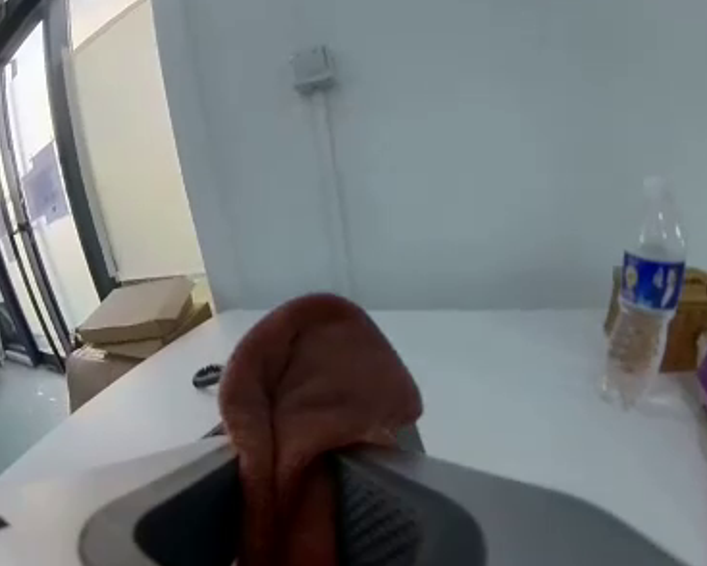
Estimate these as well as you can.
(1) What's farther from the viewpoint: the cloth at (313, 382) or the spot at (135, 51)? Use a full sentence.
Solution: For the cloth at (313, 382) versus the spot at (135, 51), the deeper object is the spot at (135, 51).
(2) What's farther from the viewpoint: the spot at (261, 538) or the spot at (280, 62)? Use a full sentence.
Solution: For the spot at (261, 538) versus the spot at (280, 62), the deeper object is the spot at (280, 62).
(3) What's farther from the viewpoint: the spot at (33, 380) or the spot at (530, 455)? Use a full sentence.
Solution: For the spot at (33, 380) versus the spot at (530, 455), the deeper object is the spot at (33, 380).
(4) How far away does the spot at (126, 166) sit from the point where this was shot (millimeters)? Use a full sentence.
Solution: Relative to the camera, the spot at (126, 166) sits at a depth of 967 mm.
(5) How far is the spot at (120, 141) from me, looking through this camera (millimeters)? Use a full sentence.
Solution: The z-distance from the camera to the spot at (120, 141) is 930 mm.
